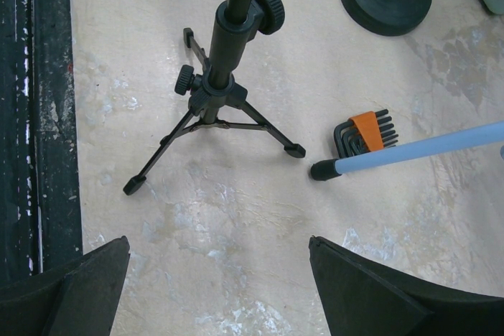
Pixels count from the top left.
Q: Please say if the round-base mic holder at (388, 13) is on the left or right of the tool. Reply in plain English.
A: The round-base mic holder at (388, 13) lies to the gripper's right.
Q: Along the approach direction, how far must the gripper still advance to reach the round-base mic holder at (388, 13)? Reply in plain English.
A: Moving straight along its axis, the tool tip reaches the level of the round-base mic holder at (388, 13) after 11.1 inches.
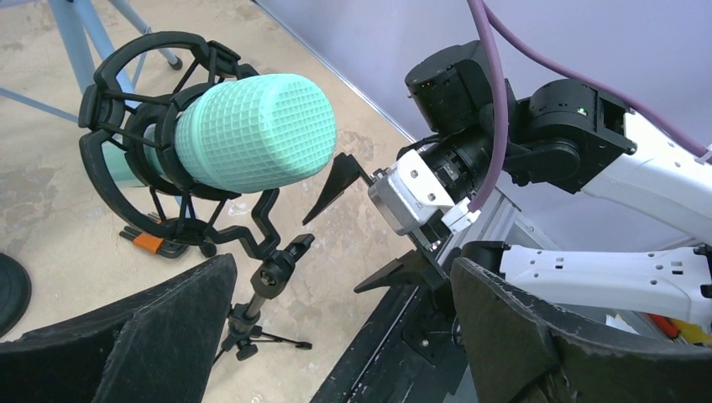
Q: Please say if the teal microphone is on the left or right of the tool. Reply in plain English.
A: The teal microphone lies to the gripper's left.
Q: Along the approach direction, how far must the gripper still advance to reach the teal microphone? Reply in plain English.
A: Moving straight along its axis, the tool tip reaches the level of the teal microphone after 0.6 inches.
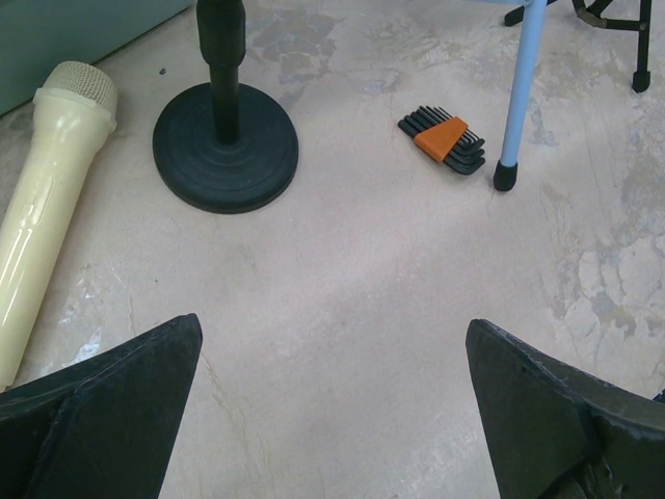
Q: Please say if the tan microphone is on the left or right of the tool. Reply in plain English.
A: The tan microphone lies to the gripper's left.
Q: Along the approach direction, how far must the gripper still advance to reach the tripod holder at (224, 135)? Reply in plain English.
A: Moving straight along its axis, the tool tip reaches the level of the tripod holder at (224, 135) after 7.8 inches.
